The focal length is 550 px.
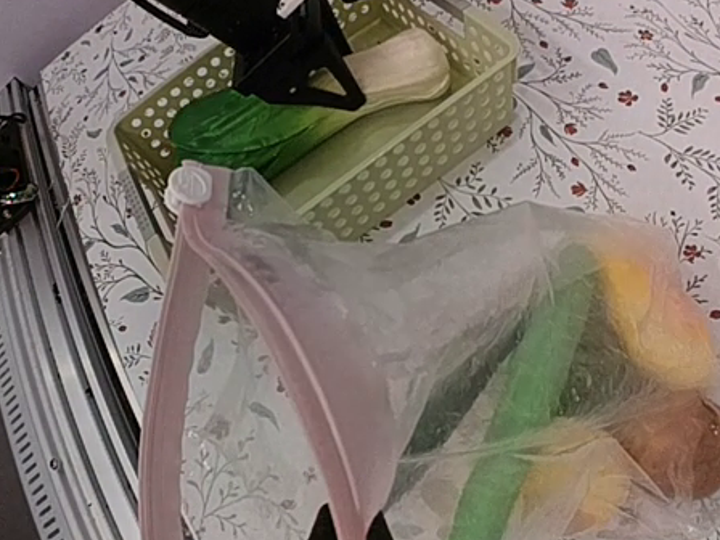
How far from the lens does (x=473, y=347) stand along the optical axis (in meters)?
0.274

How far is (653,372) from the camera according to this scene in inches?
10.79

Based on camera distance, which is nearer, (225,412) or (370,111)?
(225,412)

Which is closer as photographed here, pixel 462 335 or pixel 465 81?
pixel 462 335

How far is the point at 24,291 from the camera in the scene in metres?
0.503

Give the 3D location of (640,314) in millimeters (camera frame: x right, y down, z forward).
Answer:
(158, 26, 282)

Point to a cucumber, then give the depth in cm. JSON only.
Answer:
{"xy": [521, 397], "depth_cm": 26.6}

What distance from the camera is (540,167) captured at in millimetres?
395

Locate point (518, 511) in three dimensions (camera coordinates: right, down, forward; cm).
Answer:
(8.2, 12.5, 25.8)

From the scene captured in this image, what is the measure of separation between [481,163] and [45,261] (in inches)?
17.40

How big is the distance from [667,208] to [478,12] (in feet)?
0.656

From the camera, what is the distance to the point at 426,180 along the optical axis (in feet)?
1.328

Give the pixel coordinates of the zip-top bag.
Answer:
(359, 310)

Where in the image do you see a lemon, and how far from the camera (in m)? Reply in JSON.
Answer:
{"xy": [648, 319], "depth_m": 0.280}

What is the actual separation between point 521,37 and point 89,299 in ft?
1.534

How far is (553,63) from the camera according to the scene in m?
0.431

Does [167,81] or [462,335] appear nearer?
[462,335]

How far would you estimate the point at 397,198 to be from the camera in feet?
1.302

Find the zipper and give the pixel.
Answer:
(169,392)

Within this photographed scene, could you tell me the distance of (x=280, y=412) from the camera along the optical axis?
0.378m

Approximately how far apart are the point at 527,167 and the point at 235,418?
28.8 centimetres
